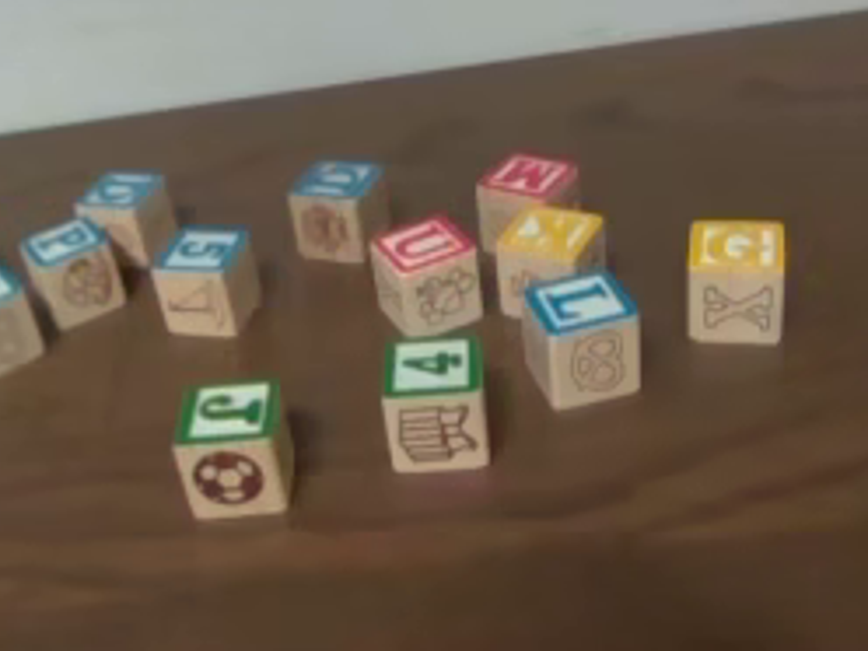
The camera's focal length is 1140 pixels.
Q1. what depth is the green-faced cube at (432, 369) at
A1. 349 mm

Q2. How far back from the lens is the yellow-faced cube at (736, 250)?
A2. 382 mm

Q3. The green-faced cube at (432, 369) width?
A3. 30 mm

